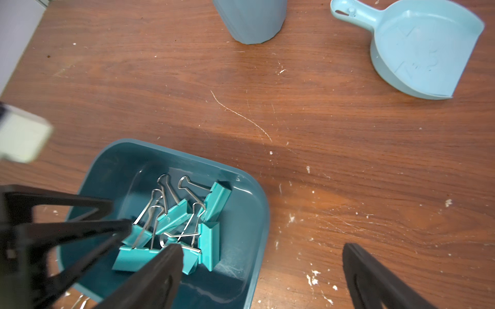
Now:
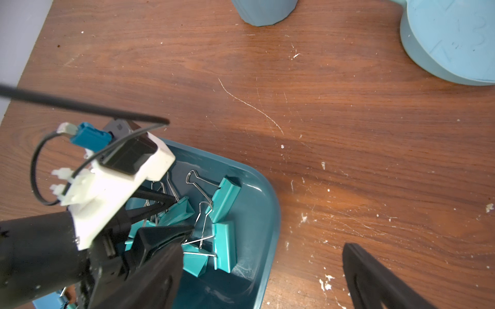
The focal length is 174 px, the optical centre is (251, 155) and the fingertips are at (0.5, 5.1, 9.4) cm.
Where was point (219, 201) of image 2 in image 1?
[210, 204]
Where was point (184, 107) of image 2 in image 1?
[178, 116]
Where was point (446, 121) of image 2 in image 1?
[410, 129]
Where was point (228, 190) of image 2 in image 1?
[219, 194]
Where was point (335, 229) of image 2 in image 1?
[319, 227]
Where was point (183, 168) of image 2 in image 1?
[176, 174]
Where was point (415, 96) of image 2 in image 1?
[384, 107]
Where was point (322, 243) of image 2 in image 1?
[308, 241]
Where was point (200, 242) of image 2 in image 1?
[192, 240]
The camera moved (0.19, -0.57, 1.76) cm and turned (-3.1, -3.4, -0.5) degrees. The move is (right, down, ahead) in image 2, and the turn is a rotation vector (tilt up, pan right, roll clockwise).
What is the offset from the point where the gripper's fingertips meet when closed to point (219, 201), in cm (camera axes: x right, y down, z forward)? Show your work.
Same point in image 1: (210, 204)
Lens distortion: small
With the camera's turn undone = (210, 204) rotated by (3.1, 3.4, 0.5) degrees = (221, 193)
Shift in y = 193 - 201 = -8 px, too small to triangulate
Depth by eye ~ 22.9 cm
Right of the camera ~ -4.3 cm
Down from the camera ~ 5.8 cm
From the fingertips = (right, down, depth) - fingertips = (-4.3, 5.8, 22.9) - (0.5, 5.1, 9.4) = (-4.8, 0.7, 13.5) cm
Between the fingers? no
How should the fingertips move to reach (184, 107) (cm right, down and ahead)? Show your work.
Same point in image 1: (178, 116)
Lens distortion: small
With the camera's turn undone = (178, 116) rotated by (3.1, 3.4, 0.5) degrees = (189, 106)
Shift in x = 189 - 184 = 5 px, too small to triangulate
Depth by eye ~ 29.4 cm
Right of the camera ~ -11.3 cm
Down from the camera ~ -7.6 cm
From the fingertips = (right, down, depth) - fingertips = (-11.3, -7.6, 29.4) - (0.5, 5.1, 9.4) = (-11.8, -12.7, 20.0) cm
Between the fingers? no
